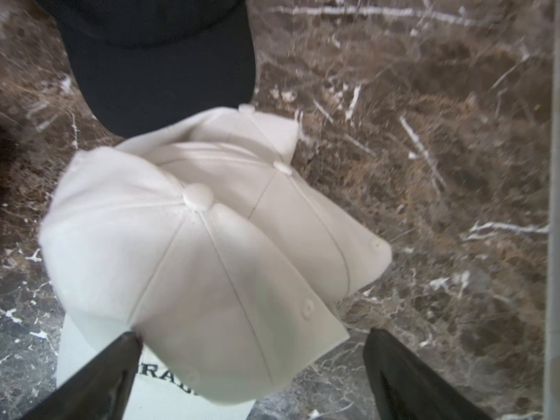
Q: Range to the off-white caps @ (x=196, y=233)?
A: 10.4 cm.
